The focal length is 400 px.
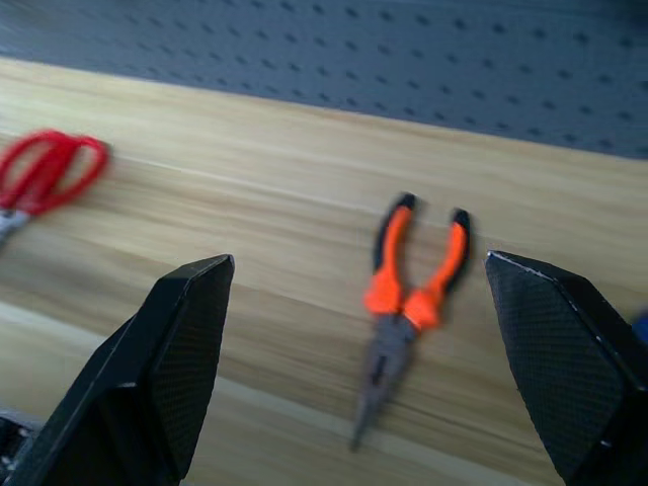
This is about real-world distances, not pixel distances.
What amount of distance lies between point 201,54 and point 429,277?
289mm

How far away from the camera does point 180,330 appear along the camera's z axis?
6.9 centimetres

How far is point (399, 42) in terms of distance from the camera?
28.9 centimetres

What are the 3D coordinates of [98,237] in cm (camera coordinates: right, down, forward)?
(-15.9, -0.4, 28.6)

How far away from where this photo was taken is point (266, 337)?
9.21 inches

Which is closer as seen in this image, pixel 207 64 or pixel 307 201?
pixel 307 201

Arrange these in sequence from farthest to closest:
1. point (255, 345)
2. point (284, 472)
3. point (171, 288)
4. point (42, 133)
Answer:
point (42, 133) > point (255, 345) > point (284, 472) > point (171, 288)

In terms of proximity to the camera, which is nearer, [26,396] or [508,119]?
[26,396]

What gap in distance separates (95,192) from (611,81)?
385 mm

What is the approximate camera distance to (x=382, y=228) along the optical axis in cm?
26.3

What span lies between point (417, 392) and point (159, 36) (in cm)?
37.2

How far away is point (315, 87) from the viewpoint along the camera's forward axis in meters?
0.344

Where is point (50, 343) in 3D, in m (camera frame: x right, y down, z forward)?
(-0.166, 0.063, 0.243)

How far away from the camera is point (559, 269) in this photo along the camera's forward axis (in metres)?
0.079

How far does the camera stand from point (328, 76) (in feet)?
1.083

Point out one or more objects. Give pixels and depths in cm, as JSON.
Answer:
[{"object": "pliers", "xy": [410, 305], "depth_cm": 23.1}]

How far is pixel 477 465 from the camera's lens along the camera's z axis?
0.623ft

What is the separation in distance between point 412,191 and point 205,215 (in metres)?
0.151
